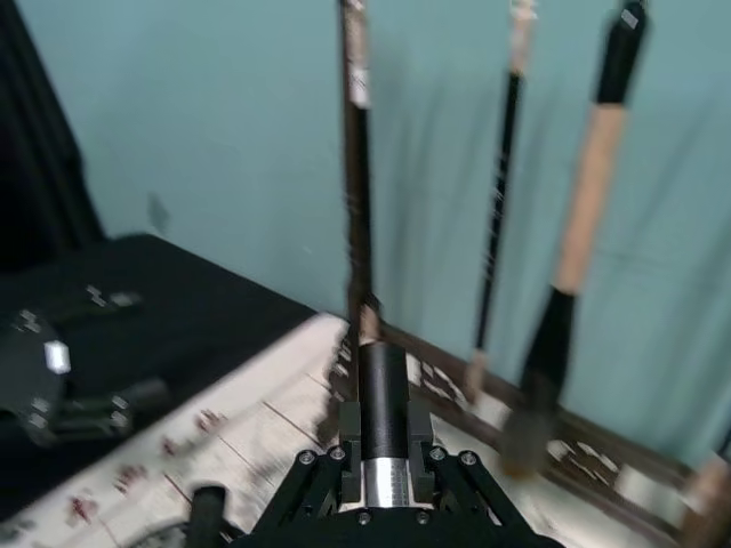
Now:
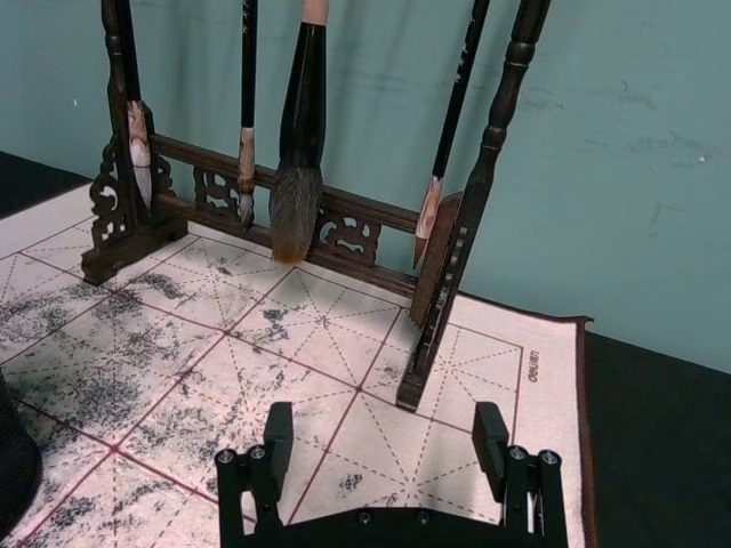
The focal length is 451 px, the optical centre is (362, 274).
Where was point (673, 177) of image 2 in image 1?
out of view
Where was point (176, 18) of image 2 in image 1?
[399, 191]
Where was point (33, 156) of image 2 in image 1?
[273, 287]
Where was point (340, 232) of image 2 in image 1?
[580, 458]
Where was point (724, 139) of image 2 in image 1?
out of view
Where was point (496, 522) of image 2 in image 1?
out of view
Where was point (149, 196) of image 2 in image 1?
hidden
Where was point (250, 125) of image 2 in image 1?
[482, 347]
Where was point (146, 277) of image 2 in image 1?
hidden
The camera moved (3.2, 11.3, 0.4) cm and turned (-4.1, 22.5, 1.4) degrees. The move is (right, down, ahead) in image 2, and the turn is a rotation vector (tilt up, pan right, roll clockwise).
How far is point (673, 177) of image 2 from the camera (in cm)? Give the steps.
In image 1: out of view, so can't triangulate
Depth by eye ≈ 31.6 cm
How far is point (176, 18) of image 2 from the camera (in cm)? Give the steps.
In image 1: (399, 191)
Lens distortion: small
With the camera's turn undone = (399, 191) rotated by (4.1, -22.5, -1.4) degrees = (213, 153)
Shift in y = 153 - 18 = 135 px
Pixels from centre = 153 - 274 = -121 px
Depth = (focal length · move down - pixels from centre · move ahead) / shift = (451 · 11.3 - (-121) · 0.4) / 135 = (5096.3 - (-48.4)) / 135 = 5144.7 / 135 = 38.1 cm
